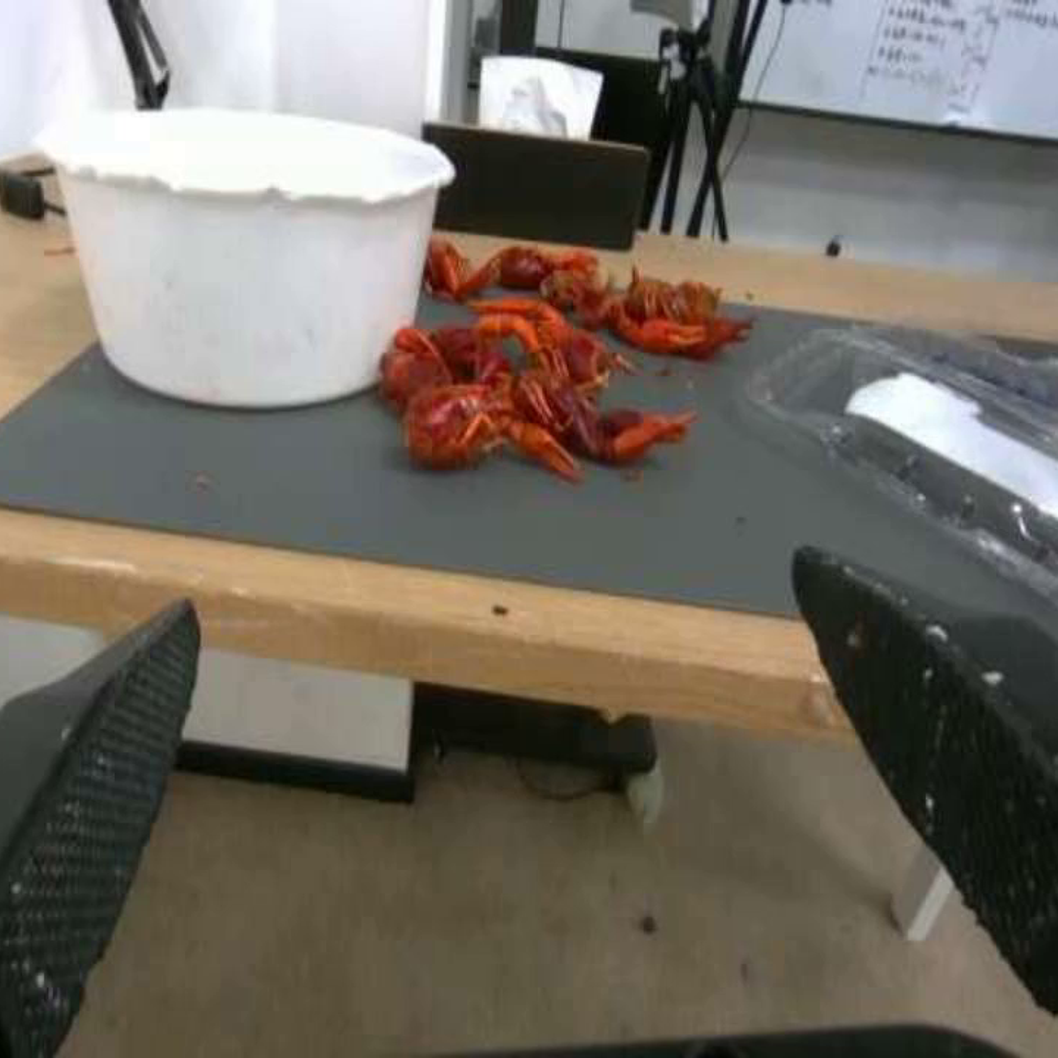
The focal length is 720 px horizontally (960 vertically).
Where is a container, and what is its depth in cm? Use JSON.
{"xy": [253, 244], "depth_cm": 33.0}
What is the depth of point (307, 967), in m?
1.005
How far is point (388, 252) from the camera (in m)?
0.368
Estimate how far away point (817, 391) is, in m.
0.414
